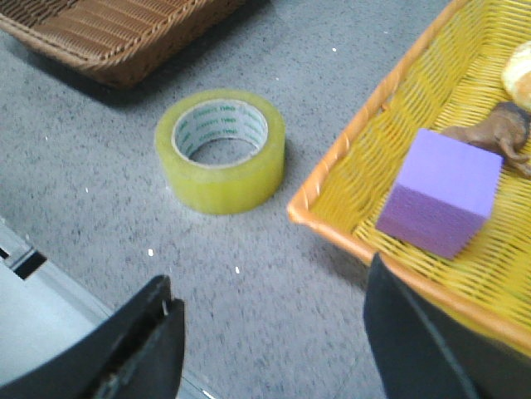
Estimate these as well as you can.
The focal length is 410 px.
in gripper frame, up/down to the yellow basket at (445, 83), in inches? Round it.
1 inch up
Tell me how to nudge the arm so it's aiming right at the tape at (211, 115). I need it in inches. Round it.
2 inches left, 0 inches up
Is the purple sponge block at a distance of less than 4.5 inches from the tips of the gripper fingers? Write 1 for yes and 0 for no.
0
Should the jaws be shifted right to match up with the yellow basket at (445, 83)? Write 1 for yes and 0 for no.
1
With 20 inches more along my pointing direction, would I still be short of the yellow basket at (445, 83)? Write 1 for yes and 0 for no.
0
Along the gripper's pointing direction, would the tape lie beyond a 5.5 inches advance? Write 1 for yes and 0 for no.
1
